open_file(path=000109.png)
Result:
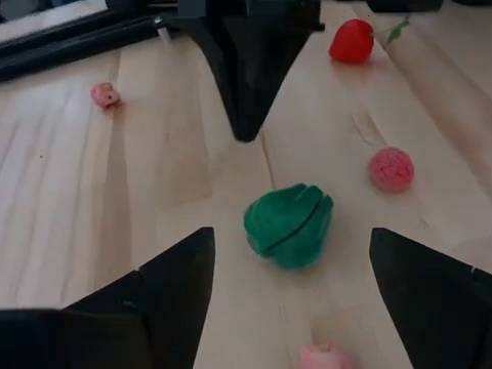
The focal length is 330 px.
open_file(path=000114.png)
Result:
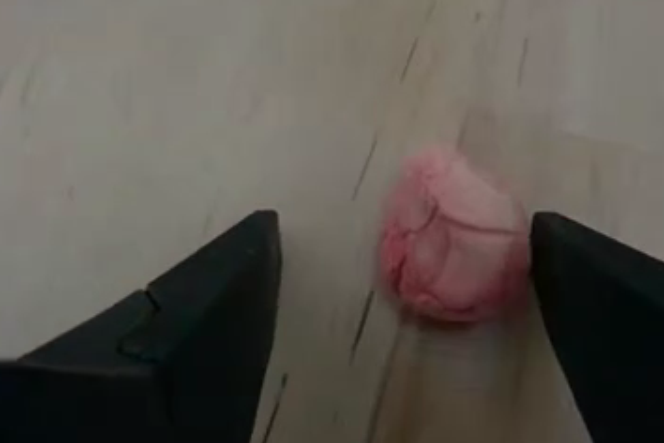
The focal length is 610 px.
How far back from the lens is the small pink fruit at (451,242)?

3.9 inches.

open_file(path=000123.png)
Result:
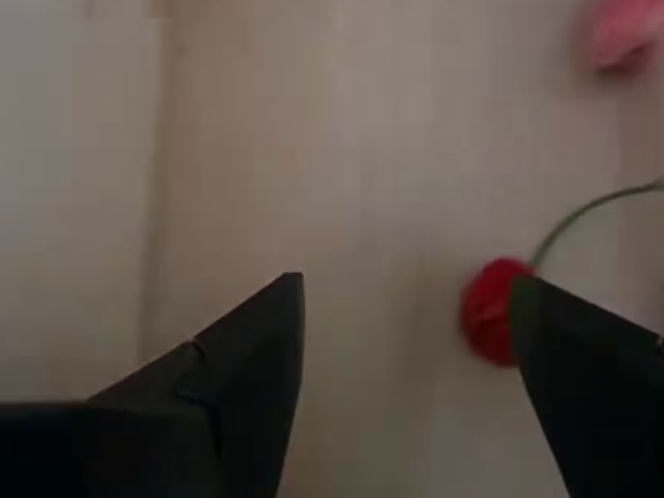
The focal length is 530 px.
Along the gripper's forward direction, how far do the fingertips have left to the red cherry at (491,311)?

The red cherry at (491,311) is 0.5 inches ahead.

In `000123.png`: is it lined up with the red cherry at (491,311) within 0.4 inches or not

no

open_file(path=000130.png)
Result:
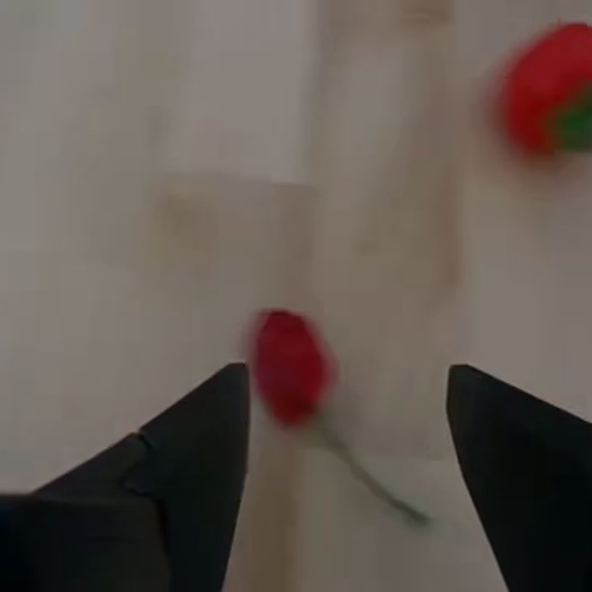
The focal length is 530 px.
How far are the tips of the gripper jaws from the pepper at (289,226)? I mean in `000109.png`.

Looks like 2.9 inches.

